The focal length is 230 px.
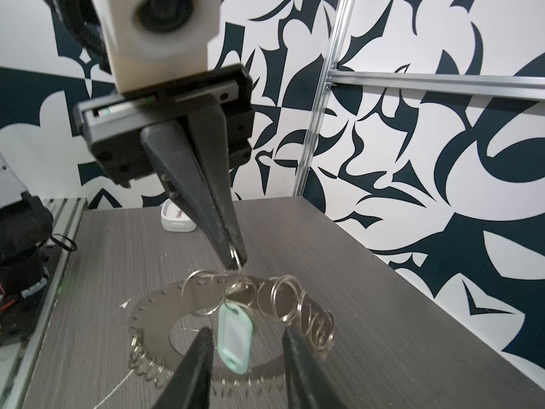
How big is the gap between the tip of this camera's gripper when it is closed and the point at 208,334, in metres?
0.021

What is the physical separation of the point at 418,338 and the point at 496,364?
127 millimetres

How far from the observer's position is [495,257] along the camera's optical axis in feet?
1.605

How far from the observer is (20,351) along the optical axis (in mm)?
268

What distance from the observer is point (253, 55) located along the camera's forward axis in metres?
0.668

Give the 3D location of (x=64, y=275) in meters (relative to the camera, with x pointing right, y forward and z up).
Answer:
(-0.380, 0.379, -0.121)

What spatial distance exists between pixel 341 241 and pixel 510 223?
0.330m

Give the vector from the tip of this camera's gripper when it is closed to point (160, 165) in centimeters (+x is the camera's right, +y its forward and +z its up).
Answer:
(-4.8, 2.1, 7.1)

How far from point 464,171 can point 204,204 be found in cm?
59.7

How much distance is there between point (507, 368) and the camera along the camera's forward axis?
43.6cm

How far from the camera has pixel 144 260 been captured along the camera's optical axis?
0.453 m

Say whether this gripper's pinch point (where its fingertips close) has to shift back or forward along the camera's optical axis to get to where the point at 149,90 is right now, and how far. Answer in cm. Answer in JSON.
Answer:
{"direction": "forward", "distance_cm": 2.7}

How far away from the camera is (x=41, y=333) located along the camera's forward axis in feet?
0.955

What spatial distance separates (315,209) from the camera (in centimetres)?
84.2

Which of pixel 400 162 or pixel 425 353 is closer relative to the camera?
pixel 425 353

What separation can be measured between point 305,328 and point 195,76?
0.141 meters

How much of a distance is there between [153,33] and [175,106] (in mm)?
45

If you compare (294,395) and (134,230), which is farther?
(134,230)

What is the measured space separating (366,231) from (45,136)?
2.912 feet

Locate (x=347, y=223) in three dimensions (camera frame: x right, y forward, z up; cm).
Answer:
(24.2, 77.9, -6.1)

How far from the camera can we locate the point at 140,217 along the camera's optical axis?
57.9 cm

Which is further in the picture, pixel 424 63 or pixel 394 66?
pixel 394 66

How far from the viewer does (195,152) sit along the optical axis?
0.393 ft

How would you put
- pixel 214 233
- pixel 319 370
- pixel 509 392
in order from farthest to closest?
1. pixel 509 392
2. pixel 214 233
3. pixel 319 370

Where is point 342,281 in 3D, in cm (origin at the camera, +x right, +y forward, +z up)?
(15.3, 53.2, -16.4)

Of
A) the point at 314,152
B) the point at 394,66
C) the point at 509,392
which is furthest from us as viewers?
the point at 314,152

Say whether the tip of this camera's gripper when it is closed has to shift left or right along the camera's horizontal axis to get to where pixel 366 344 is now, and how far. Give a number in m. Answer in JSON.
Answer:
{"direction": "right", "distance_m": 0.169}
